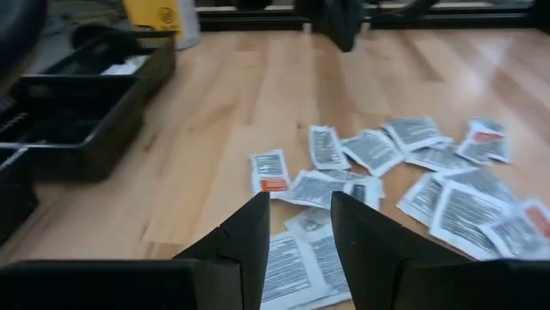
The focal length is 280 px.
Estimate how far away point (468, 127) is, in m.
0.28
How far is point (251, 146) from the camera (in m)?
0.28
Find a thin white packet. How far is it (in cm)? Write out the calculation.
Location: (329, 159)
Opposite edges: (309, 147), (341, 147)
Size in pixels = 341 - 309 = 32 px
Physical size ≈ 3.0 cm
Distance from the camera = focal length × physical size / size in pixels = 280 × 3.0 / 32 = 26.2 cm
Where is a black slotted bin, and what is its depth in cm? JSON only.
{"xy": [71, 117], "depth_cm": 31.5}
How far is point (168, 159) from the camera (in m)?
0.27
